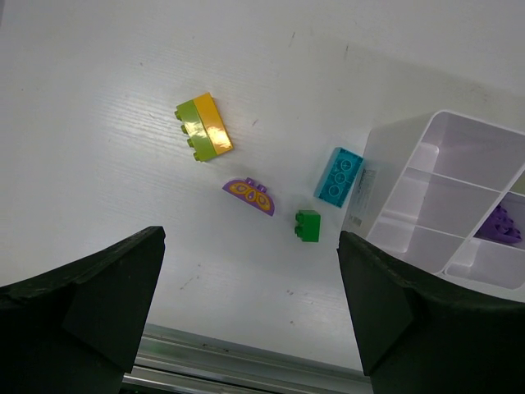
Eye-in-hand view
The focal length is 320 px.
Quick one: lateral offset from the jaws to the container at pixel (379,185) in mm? 121 millimeters to the right
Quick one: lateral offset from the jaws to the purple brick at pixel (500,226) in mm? 271 millimeters to the right
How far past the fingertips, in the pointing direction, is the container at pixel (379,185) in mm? 134 millimeters
